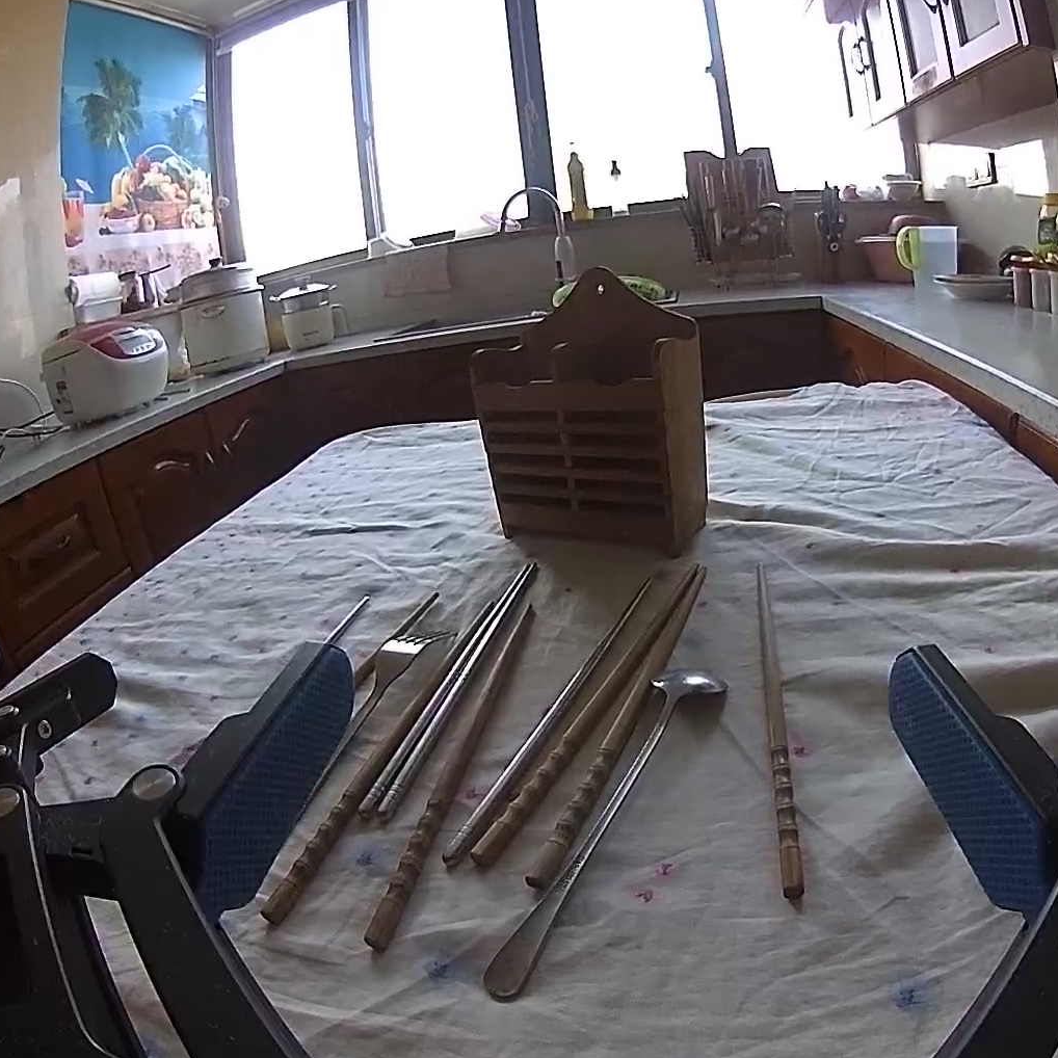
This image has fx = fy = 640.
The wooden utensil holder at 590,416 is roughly 14.8 centimetres across.
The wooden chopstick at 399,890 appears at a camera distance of 16.7 centimetres.
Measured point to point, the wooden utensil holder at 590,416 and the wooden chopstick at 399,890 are 28.2 centimetres apart.
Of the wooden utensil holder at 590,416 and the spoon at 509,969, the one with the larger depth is the wooden utensil holder.
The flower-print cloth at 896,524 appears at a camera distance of 38.5 centimetres.
